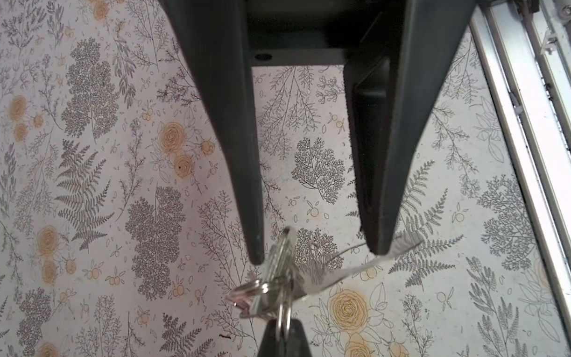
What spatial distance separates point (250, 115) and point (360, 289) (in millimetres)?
288

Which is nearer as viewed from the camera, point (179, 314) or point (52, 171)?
point (179, 314)

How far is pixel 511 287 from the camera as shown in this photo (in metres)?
0.294

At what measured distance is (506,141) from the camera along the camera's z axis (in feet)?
1.010

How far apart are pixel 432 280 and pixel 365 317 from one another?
0.075m

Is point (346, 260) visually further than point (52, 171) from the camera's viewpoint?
No

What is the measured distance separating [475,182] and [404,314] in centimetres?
13.9

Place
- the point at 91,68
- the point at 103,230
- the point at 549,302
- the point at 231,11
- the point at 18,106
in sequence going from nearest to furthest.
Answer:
the point at 231,11 < the point at 549,302 < the point at 103,230 < the point at 91,68 < the point at 18,106

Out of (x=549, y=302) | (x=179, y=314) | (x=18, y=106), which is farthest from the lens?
(x=18, y=106)

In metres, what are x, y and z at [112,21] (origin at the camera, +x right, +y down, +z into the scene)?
(-0.263, -0.224, 0.462)

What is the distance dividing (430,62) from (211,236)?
341 mm

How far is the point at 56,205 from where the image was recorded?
461mm

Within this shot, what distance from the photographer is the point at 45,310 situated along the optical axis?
1.473ft

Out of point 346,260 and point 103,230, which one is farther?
point 103,230

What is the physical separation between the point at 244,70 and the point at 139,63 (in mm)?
428

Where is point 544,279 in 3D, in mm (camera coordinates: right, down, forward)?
(233, 83, 287)

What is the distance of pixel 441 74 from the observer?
86mm

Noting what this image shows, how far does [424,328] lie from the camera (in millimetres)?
313

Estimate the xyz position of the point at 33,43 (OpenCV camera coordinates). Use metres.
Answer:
(-0.419, -0.212, 0.508)

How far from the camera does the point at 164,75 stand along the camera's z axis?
42.6 cm

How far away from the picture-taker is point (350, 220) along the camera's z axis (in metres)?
0.340

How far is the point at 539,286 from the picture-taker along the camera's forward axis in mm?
288

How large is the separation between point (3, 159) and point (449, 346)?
66.3 cm
